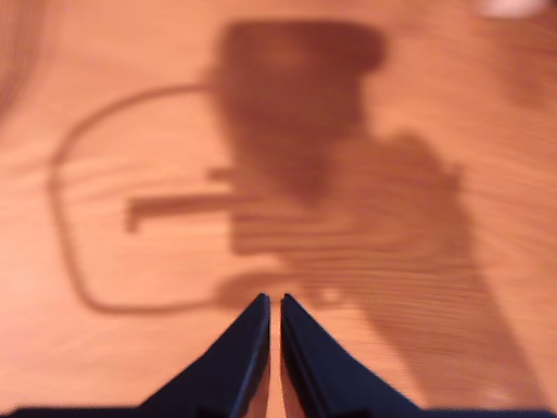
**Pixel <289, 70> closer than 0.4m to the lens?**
yep

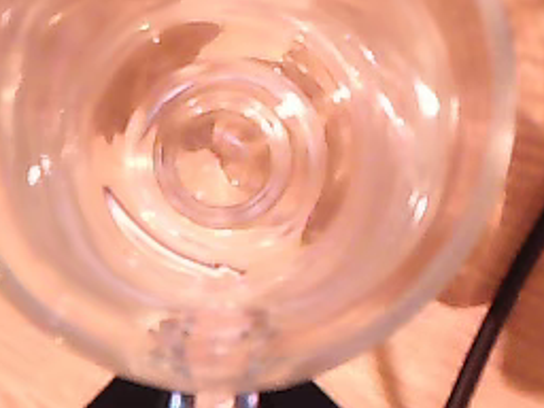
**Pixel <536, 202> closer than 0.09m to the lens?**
nope

